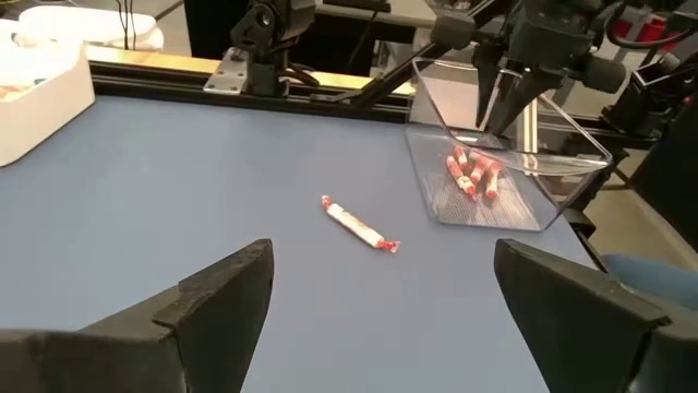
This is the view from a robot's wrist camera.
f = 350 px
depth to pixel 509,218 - 38 centimetres.
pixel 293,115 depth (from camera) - 51 centimetres.
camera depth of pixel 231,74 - 53 centimetres.
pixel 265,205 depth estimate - 35 centimetres.
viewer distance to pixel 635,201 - 200 centimetres.
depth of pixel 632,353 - 6 centimetres.
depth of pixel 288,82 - 53 centimetres.
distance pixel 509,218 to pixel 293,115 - 32 centimetres.
